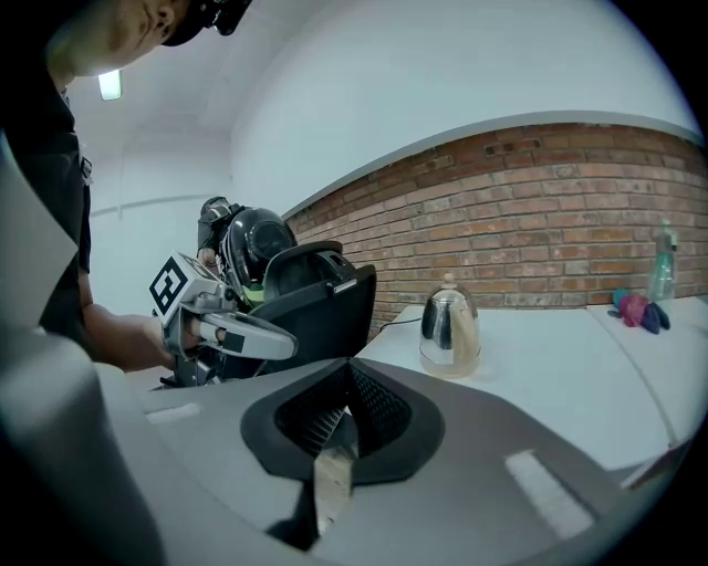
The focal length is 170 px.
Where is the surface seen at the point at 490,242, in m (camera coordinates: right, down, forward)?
(0.538, -0.130, 0.534)

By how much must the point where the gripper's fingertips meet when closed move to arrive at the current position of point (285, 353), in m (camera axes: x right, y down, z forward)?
(-0.063, 0.030, 0.057)

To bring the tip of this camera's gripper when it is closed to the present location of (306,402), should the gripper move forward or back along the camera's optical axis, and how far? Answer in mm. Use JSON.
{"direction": "back", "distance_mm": 43}

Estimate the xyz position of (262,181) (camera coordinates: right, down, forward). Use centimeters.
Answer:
(-78.5, -83.1, 126.0)

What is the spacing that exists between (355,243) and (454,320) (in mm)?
744

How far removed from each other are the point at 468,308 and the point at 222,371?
0.447 metres

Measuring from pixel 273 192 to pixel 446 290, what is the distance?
1354mm

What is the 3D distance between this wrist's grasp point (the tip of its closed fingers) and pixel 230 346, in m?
0.133

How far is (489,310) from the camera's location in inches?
22.56

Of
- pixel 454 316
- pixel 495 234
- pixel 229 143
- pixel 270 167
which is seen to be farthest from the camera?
pixel 229 143

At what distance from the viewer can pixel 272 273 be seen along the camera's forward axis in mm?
426

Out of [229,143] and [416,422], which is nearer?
[416,422]

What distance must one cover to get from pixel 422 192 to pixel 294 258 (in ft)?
1.979

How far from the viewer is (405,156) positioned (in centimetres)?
61.0

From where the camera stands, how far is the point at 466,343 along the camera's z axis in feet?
0.846

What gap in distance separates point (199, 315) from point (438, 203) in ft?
2.653

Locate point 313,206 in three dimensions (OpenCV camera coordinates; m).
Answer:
(-0.273, -0.499, 1.127)

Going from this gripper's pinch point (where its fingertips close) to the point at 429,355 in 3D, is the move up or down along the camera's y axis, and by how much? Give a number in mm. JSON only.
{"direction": "down", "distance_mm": 144}

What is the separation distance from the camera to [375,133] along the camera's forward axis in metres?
0.577

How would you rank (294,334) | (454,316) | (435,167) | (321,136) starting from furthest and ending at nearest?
(321,136) > (435,167) > (294,334) > (454,316)

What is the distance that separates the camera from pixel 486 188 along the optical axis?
494mm

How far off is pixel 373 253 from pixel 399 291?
0.248 metres

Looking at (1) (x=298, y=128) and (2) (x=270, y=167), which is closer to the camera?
(1) (x=298, y=128)

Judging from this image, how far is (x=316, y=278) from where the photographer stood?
1.623ft

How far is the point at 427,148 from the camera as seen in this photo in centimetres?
54.9

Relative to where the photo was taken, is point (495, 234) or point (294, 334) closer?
point (294, 334)

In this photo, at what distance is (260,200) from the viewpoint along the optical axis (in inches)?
53.11
